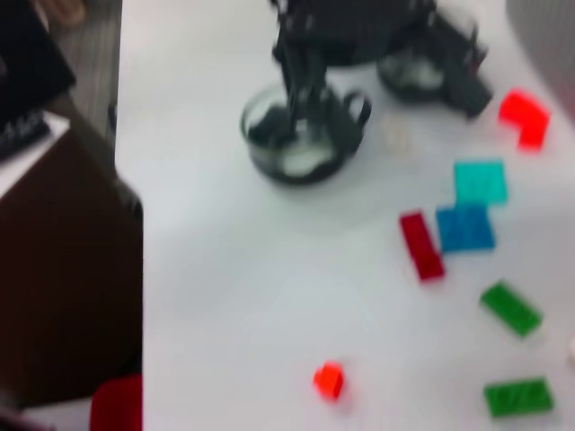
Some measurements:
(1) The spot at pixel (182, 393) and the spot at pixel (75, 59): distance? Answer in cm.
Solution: 187.4 centimeters
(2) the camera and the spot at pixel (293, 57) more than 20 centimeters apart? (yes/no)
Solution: yes
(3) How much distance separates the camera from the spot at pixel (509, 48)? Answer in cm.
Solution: 44.5 centimeters
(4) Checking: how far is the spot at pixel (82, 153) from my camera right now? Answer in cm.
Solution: 85.4 centimeters
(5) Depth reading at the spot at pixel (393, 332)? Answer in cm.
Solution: 32.3 centimeters
